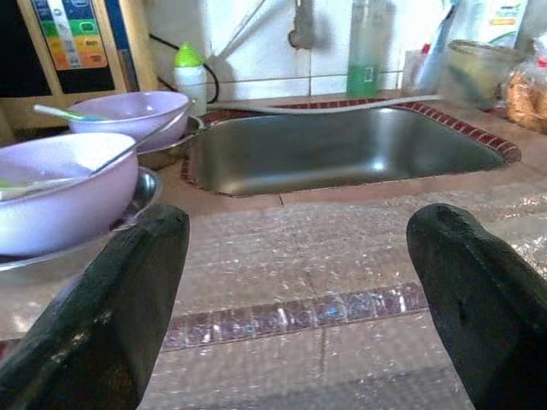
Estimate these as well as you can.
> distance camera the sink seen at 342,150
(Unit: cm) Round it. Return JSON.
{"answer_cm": 67}
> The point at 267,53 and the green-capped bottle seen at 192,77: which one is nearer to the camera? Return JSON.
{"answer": "green-capped bottle seen at 192,77"}
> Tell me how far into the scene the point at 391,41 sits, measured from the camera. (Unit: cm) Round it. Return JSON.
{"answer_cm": 69}
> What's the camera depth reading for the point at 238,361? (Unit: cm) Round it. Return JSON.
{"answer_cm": 21}
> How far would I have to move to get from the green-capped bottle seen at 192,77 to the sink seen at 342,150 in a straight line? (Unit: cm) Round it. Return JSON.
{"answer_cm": 31}
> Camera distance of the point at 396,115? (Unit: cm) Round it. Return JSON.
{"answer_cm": 64}
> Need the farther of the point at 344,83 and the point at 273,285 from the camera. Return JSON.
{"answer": "point at 344,83"}
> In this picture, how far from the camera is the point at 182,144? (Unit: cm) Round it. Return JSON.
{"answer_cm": 41}
